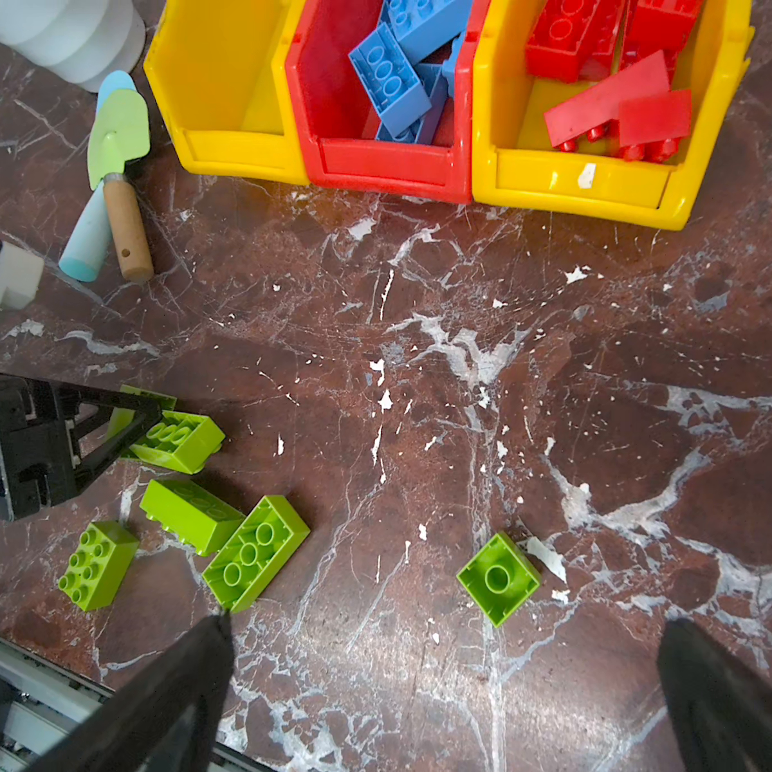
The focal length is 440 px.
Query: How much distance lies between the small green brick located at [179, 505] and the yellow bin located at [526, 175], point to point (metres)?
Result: 0.288 metres
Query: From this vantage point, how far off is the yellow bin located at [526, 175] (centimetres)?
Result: 24.7 centimetres
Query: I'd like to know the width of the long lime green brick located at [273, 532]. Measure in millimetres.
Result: 40 millimetres
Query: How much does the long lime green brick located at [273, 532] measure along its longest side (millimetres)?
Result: 71 millimetres
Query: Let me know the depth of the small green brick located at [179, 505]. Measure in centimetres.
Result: 28.3 centimetres
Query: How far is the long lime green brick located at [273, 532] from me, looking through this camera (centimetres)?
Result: 27.2 centimetres
